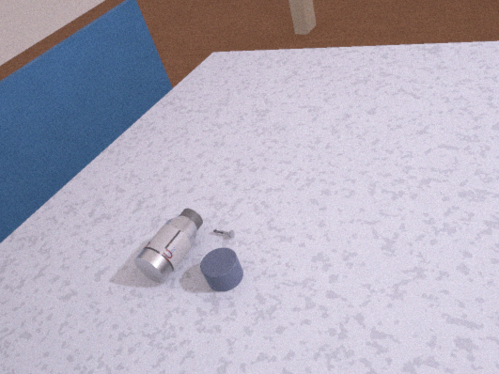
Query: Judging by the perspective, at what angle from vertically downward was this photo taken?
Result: around 53 degrees
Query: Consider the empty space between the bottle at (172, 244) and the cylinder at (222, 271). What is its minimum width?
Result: around 37mm
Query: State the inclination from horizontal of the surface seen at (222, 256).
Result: around 0 degrees
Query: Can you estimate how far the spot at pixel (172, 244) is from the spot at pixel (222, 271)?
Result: around 77mm
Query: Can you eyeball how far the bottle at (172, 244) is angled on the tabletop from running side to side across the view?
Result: around 60 degrees
